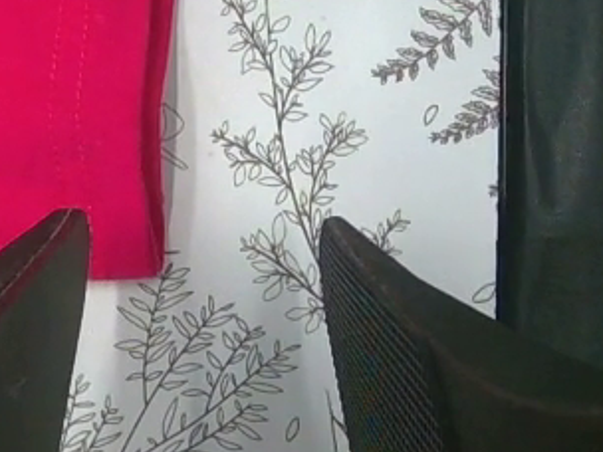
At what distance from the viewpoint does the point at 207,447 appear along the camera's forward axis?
0.19 metres

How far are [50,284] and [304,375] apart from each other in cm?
8.6

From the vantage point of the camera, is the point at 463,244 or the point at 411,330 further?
the point at 463,244

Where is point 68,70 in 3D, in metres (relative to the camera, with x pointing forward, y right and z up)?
(0.172, -0.054, 0.036)

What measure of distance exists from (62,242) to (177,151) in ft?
0.20

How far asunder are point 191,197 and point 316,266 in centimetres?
3.3

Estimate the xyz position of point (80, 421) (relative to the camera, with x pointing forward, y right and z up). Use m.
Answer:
(0.184, -0.052, -0.046)

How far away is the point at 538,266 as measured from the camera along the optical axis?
7.43 inches

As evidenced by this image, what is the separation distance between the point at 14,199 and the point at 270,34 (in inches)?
2.80

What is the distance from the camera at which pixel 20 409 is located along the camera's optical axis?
98mm

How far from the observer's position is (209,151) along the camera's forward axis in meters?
0.18

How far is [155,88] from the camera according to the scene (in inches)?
6.95

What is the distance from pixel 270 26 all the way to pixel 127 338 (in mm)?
80

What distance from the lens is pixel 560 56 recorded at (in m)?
0.18

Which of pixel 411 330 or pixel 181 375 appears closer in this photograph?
pixel 411 330

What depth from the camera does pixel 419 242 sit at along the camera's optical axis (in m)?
0.19

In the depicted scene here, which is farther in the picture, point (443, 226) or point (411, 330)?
point (443, 226)

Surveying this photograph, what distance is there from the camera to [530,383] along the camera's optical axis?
0.248 feet

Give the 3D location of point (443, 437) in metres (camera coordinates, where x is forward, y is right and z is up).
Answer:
(0.073, 0.012, -0.018)

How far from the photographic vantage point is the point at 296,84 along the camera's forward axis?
181mm

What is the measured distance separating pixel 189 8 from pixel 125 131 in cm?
3.3
